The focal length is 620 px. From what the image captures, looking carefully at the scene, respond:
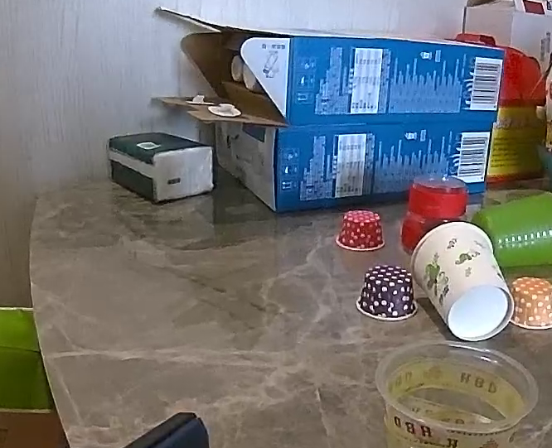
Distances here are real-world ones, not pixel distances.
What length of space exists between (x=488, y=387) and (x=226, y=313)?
256mm

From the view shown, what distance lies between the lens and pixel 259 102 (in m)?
0.748

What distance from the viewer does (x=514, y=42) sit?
94.5cm

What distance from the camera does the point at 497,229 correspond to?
548 mm

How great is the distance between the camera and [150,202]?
774mm

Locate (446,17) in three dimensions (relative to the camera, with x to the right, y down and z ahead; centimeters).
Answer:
(28.8, -37.1, 102.8)

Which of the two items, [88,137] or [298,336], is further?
[88,137]

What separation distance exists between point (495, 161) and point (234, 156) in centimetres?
36.6

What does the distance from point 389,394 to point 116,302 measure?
31.1 cm

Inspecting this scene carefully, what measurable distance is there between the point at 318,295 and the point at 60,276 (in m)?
0.246

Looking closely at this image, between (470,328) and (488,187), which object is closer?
(470,328)

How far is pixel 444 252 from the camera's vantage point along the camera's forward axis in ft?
1.527

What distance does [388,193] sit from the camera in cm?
76.9

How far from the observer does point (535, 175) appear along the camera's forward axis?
0.883 meters

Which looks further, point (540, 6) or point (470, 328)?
point (540, 6)

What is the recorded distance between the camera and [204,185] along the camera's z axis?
794 mm

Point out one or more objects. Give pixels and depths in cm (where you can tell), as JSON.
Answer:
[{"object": "white paper cup", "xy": [462, 279], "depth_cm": 43.3}, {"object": "green cup", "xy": [525, 228], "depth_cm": 54.6}, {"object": "clear plastic cup", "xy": [454, 430]}]

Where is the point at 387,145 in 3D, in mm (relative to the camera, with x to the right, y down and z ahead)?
(133, -96, 742)
